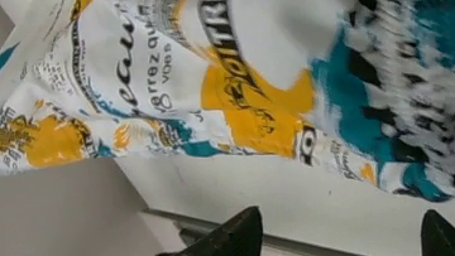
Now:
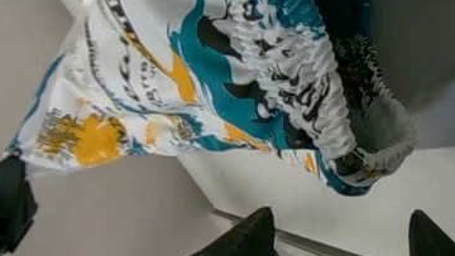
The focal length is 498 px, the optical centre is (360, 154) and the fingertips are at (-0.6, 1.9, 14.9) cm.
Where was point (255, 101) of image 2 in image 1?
[381, 122]
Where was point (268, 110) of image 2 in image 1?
[397, 130]
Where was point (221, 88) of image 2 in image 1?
[356, 110]
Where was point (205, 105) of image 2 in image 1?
[320, 122]
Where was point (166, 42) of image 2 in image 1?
[301, 66]
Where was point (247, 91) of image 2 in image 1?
[377, 113]
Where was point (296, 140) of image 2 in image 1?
[407, 155]
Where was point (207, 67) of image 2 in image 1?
[346, 91]
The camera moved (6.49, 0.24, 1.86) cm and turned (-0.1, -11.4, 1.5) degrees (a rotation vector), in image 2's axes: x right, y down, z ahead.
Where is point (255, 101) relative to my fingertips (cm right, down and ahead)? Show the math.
In image 1: (381, 122)
Lens distortion: small
Without the rotation = (381, 122) rotated by (0.1, 11.4, -1.5) degrees = (482, 118)
Parallax in x = 482 - 255 = 227 px
Pixels from centre = 482 - 360 = 122 px
Depth = (focal length * move right - pixels from centre * move ahead) / parallax = (498 * 6.49 - 122 * 1.86) / 227 = (3232.02 - 226.92) / 227 = 3005.1 / 227 = 13.2 cm
Right of the camera = (x - centre x) * depth / focal length = (255 - 360) * 13.2 / 498 = -2.8 cm
Down from the camera = (y - centre y) * depth / focal length = (101 - 154) * 13.2 / 498 = -1.4 cm
From the fingertips = (right, down, depth) - fingertips = (-2.8, -1.4, 13.2) - (-0.6, 1.9, 14.9) = (-2.2, -3.3, -1.7) cm
Between the fingers? no
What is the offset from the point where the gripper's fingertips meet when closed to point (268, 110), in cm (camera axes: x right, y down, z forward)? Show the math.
In image 1: (397, 130)
Lens distortion: small
Without the rotation = (397, 130) rotated by (0.1, 11.4, -1.5) degrees = (499, 126)
Parallax in x = 499 - 268 = 231 px
Pixels from centre = 499 - 360 = 139 px
Depth = (focal length * move right - pixels from centre * move ahead) / parallax = (498 * 6.49 - 139 * 1.86) / 231 = (3232.02 - 258.54) / 231 = 2973.48 / 231 = 12.9 cm
Right of the camera = (x - centre x) * depth / focal length = (268 - 360) * 12.9 / 498 = -2.4 cm
Down from the camera = (y - centre y) * depth / focal length = (110 - 154) * 12.9 / 498 = -1.1 cm
From the fingertips = (right, down, depth) - fingertips = (-2.4, -1.1, 12.9) - (-0.6, 1.9, 14.9) = (-1.8, -3.0, -2.0) cm
Between the fingers? no
